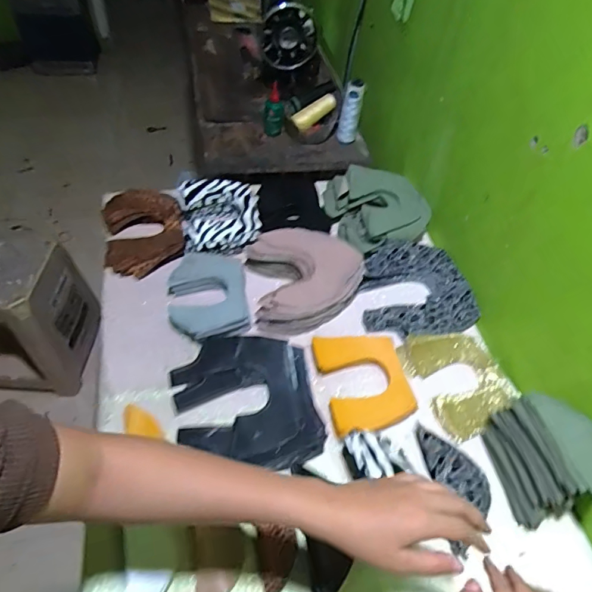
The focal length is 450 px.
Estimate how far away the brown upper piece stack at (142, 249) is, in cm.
81.4
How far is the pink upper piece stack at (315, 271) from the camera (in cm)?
76.0
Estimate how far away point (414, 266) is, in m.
0.754
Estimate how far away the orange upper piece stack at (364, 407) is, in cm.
65.9
